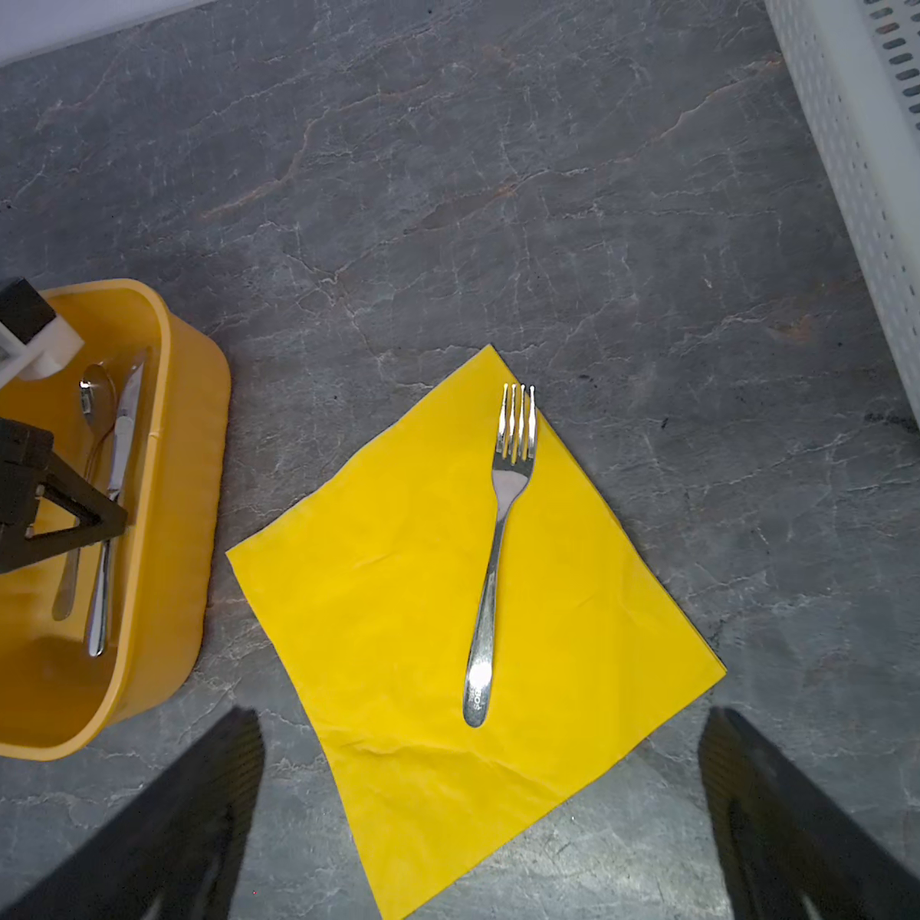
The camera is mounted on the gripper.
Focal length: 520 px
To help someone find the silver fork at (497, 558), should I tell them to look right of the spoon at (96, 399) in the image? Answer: Yes.
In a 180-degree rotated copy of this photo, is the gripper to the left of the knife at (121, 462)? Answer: Yes.
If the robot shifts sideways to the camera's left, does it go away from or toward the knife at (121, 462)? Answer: Toward.
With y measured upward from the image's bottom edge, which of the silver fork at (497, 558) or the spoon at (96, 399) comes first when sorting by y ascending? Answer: The silver fork.
